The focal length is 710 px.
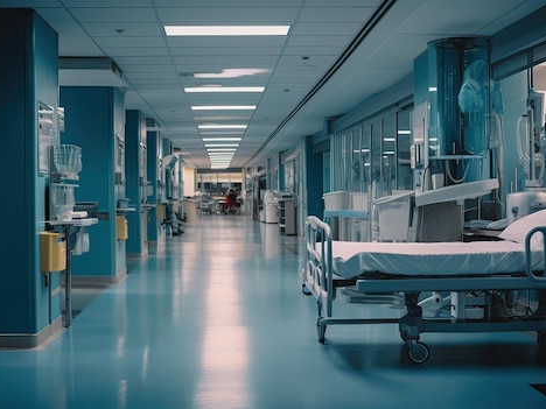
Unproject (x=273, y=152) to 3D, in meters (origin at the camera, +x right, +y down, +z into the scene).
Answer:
(0.02, -1.90, 25.66)

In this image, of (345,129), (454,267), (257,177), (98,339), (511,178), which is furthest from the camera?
(257,177)

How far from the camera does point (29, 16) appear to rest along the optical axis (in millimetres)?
5676

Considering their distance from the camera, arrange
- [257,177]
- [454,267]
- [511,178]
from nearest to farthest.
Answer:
1. [454,267]
2. [511,178]
3. [257,177]

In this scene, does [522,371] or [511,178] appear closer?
[522,371]

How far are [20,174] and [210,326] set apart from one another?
2.06m

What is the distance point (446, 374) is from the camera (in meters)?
4.63

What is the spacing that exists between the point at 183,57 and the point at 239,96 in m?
3.34

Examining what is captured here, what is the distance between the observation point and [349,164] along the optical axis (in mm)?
14714

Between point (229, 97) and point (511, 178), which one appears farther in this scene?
point (229, 97)

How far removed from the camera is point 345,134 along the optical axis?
1473 cm

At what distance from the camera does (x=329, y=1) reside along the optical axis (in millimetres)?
5864

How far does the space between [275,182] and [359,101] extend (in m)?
16.3

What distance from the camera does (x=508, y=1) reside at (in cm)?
587

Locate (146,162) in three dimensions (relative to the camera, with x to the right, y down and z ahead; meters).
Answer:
(-2.51, -0.83, 14.05)

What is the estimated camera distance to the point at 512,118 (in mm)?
7526

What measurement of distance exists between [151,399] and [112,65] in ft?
16.7

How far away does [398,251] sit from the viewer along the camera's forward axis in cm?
522

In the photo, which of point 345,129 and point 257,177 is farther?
point 257,177

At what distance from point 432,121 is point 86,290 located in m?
4.61

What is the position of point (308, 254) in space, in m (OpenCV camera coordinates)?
(0.28, 0.40, 5.66)

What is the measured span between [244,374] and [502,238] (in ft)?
8.50

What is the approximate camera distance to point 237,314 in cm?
689
